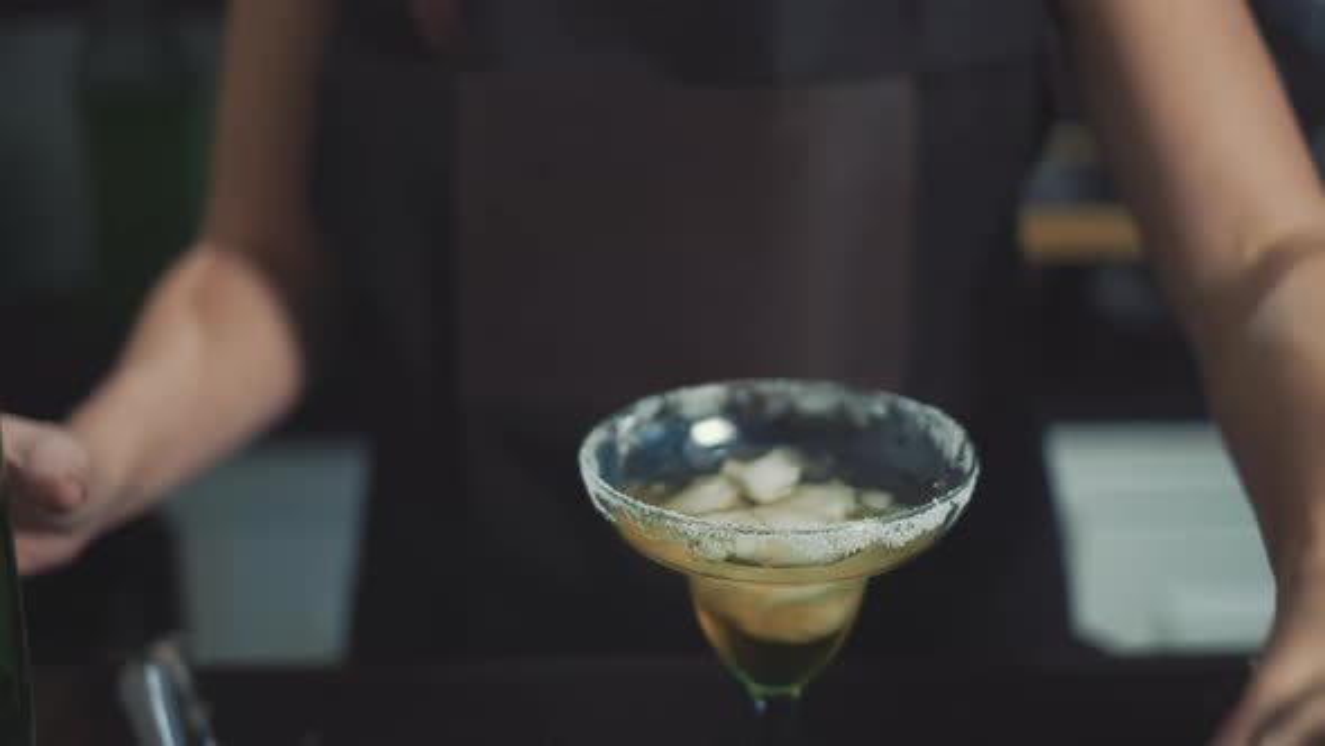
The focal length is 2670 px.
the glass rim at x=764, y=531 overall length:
11 cm.
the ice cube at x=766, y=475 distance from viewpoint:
76 cm.
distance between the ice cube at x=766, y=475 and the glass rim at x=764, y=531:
7 cm.
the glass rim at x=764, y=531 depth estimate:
70 cm.
